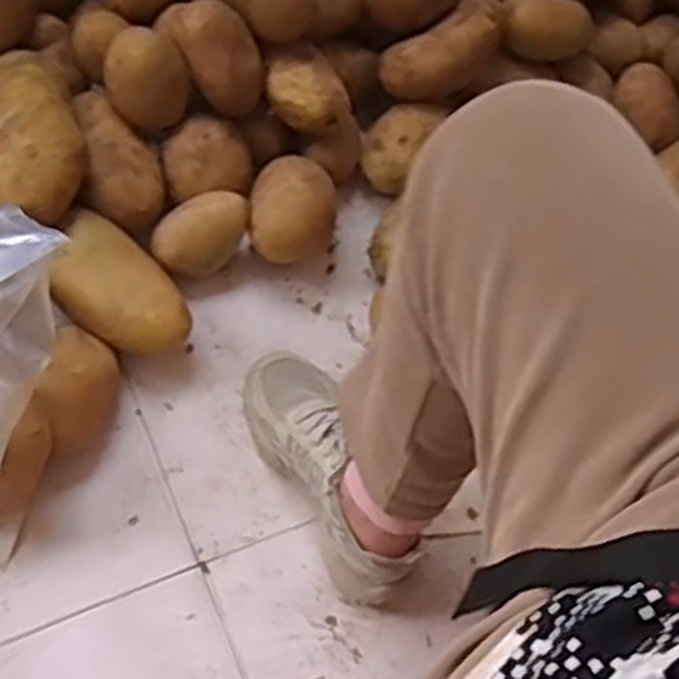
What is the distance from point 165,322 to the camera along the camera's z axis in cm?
81.9

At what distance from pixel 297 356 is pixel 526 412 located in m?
0.403

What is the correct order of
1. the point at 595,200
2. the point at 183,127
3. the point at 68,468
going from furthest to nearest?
the point at 183,127, the point at 68,468, the point at 595,200

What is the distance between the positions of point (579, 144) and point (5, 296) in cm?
30.2

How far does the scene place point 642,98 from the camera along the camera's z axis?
41.45 inches

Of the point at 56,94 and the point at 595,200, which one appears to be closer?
the point at 595,200

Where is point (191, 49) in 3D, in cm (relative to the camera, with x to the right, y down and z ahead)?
(-14.7, -28.3, 86.2)

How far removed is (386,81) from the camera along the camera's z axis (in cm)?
98.5

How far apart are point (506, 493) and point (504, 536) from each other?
2.4cm

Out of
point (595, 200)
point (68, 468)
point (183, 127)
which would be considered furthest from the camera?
point (183, 127)

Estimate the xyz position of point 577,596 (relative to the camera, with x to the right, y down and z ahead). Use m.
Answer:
(0.103, 0.113, 0.397)

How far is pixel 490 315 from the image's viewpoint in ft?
1.677

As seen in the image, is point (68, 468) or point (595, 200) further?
point (68, 468)

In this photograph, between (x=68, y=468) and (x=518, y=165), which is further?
(x=68, y=468)

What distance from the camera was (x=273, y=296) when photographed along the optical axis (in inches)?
36.29

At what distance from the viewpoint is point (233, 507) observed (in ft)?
2.734

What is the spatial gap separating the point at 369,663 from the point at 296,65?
59.0 centimetres

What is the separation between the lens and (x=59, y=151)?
80.3 centimetres

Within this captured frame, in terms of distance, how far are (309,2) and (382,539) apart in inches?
21.71

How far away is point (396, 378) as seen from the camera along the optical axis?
627 millimetres

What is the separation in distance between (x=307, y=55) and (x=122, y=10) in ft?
0.647

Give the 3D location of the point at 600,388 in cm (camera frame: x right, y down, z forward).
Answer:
(13.0, 2.5, 46.1)

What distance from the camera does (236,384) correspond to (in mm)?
877
